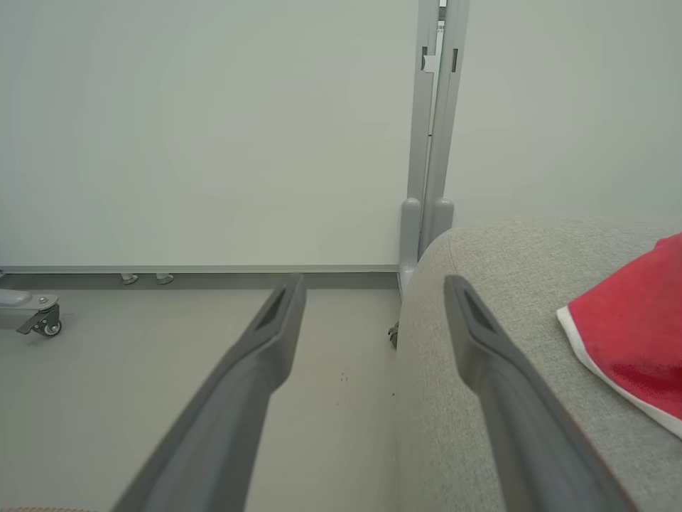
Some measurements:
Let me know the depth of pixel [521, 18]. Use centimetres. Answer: Approximately 53.4 centimetres.
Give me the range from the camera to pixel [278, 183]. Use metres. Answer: Approximately 0.700 metres.
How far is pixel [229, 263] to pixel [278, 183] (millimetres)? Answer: About 228 millimetres.
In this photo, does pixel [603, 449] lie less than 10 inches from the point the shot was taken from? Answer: yes
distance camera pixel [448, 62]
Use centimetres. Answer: Roughly 57.6 centimetres.
